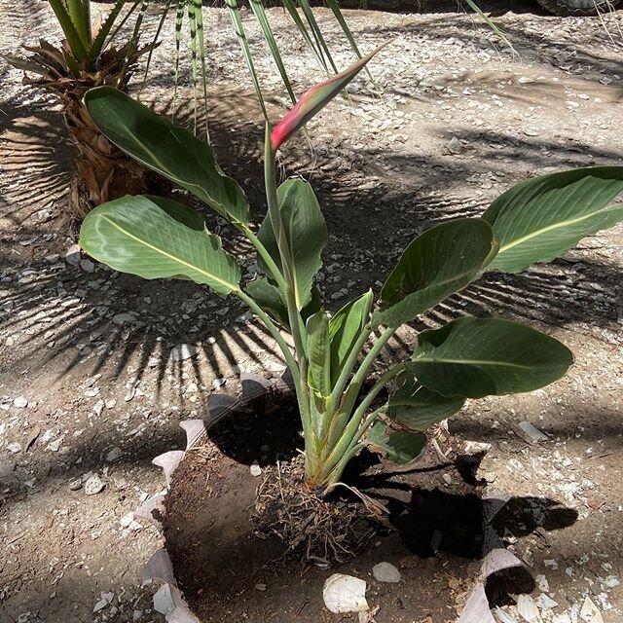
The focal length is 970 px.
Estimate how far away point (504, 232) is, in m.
1.43
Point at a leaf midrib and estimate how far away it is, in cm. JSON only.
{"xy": [172, 257], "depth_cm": 153.1}
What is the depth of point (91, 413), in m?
2.10
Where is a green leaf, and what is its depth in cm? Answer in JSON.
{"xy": [487, 358], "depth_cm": 134.6}
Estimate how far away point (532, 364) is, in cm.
131.1
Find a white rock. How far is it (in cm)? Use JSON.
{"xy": [345, 594], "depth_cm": 154.6}
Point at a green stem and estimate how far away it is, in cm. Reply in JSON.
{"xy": [357, 423], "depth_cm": 155.5}
